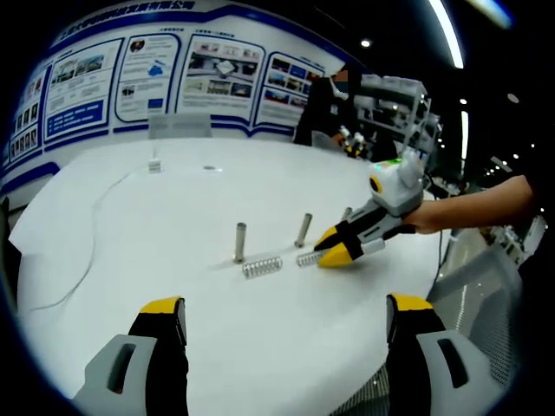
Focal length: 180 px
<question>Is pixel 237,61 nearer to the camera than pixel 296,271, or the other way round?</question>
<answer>pixel 296,271</answer>
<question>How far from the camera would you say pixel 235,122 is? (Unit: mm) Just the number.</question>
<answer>2012</answer>
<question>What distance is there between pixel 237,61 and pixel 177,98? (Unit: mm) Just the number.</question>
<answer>812</answer>
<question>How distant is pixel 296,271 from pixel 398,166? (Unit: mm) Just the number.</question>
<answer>196</answer>
